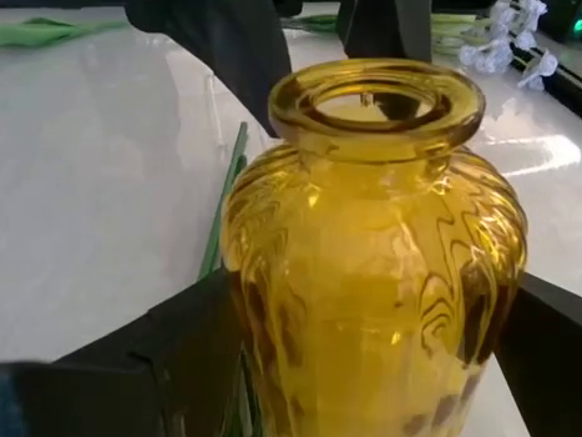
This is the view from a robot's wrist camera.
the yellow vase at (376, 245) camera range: 8 centimeters.
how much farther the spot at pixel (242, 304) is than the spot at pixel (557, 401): 2 centimeters.
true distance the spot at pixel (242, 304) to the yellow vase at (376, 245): 3 centimeters.
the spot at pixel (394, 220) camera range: 8 centimeters.
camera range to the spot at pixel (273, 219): 9 centimeters.
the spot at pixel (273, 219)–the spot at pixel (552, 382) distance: 6 centimeters.
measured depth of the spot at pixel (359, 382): 9 centimeters.
